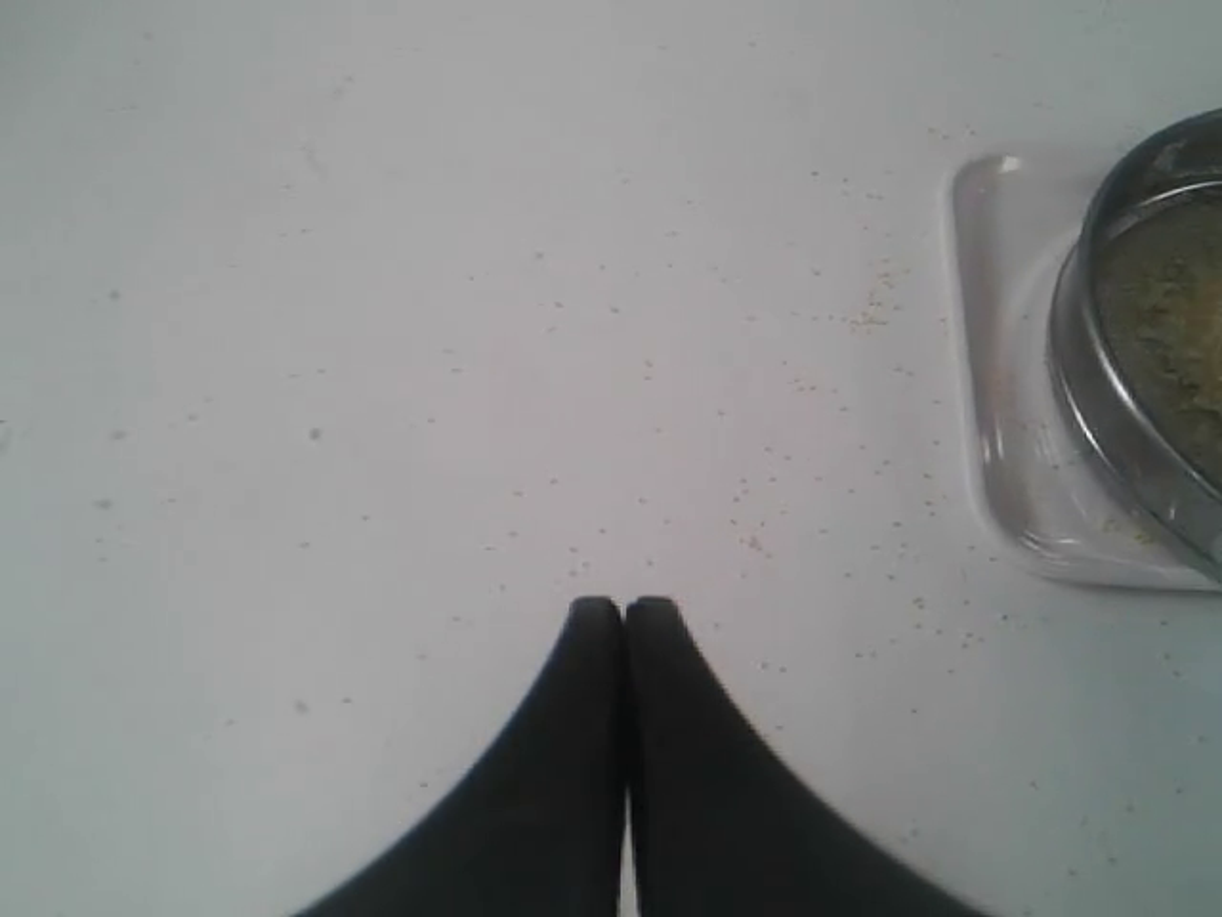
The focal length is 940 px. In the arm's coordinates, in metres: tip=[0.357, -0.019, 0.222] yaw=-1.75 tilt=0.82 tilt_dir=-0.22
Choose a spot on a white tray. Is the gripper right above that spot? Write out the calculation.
White tray: pixel (1016, 209)
Going straight down, the gripper lands at: (583, 800)
Offset right in the image: about 0.186 m
Offset up in the image: about 0.240 m
Image right, in the arm's axes = (cos(yaw), sin(yaw)) = (cos(-1.75), sin(-1.75)) = (-0.178, -0.984)
Image up, in the arm's axes = (-sin(yaw), cos(yaw)) = (0.984, -0.178)
Move = offset right * image right + offset up * image up = 0.186 * (-0.178, -0.984) + 0.240 * (0.984, -0.178) = (0.203, -0.226) m
New position = tip + move = (0.357, -0.019) + (0.203, -0.226) = (0.560, -0.245) m
Distance to move = sqrt(0.203^2 + (-0.226)^2) = 0.304 m
Lined up (within 0.02 m)? 0.304 >= 0.02, so no
